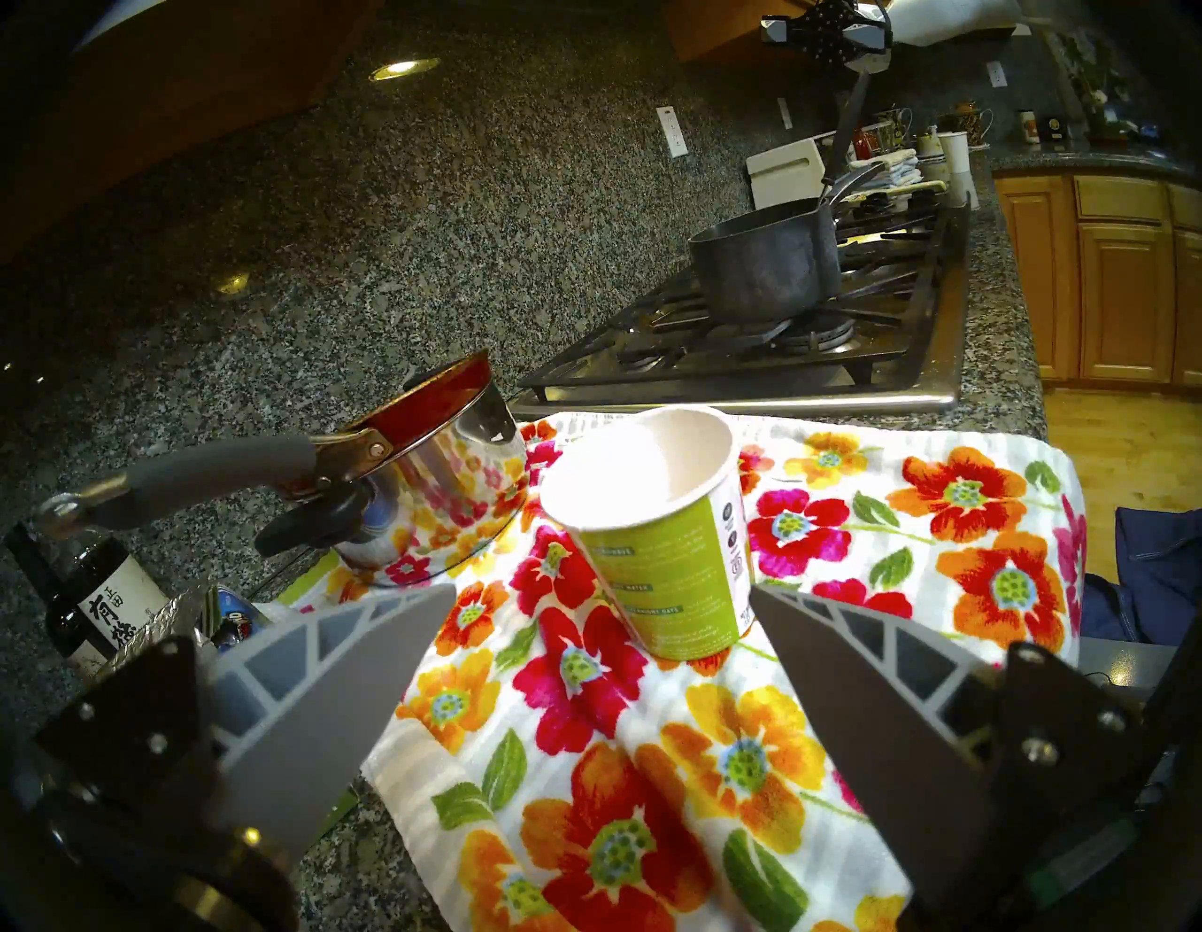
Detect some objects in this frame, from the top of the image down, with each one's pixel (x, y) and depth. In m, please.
wooden cabinet: [712, 32], 0.872 m
white paper cup: [954, 145], 0.983 m
dark metal pot: [779, 261], 0.395 m
gas stovetop: [891, 339], 0.336 m
stainless steel saucepan: [419, 483], 0.310 m
white paper cup: [737, 557], 0.184 m
floral dish towel: [537, 769], 0.187 m

